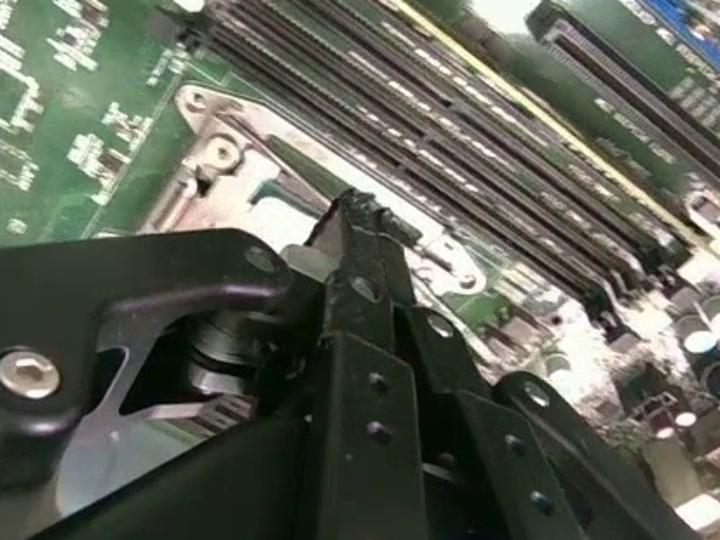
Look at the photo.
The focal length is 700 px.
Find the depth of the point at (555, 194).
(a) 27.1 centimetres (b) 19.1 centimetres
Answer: b
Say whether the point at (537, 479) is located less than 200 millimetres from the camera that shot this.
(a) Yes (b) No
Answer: a
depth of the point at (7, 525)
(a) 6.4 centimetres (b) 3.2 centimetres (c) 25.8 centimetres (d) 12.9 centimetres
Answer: a
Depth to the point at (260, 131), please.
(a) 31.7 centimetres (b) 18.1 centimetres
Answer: b
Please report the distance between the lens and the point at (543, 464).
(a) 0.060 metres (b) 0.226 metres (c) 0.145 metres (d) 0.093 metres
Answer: d
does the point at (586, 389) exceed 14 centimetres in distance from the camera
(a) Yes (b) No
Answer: a
